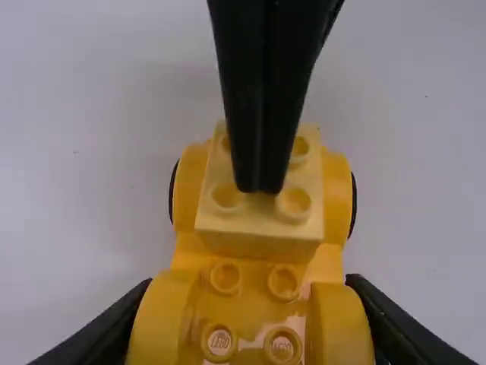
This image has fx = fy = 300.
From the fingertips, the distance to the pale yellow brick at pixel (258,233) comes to 32 mm.
